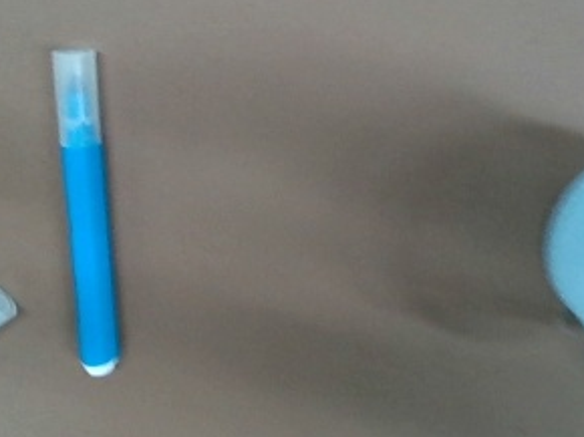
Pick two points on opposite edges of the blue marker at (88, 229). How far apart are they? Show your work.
Actual span ≈ 13.1 cm
Endpoints: (73, 51), (102, 374)
Span in pixels = √((102 - 73)² + (374 - 51)²) = 324 px
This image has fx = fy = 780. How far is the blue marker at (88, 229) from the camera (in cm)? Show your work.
Depth = focal length × actual span / span in pixels = 780 × 13.1 / 324 = 31.5 cm
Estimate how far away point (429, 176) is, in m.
0.301
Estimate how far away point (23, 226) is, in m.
0.312
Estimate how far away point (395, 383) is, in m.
0.329
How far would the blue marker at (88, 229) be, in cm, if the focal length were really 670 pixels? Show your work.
Depth = focal length × actual span / span in pixels = 670 × 13.1 / 324 = 27.1 cm
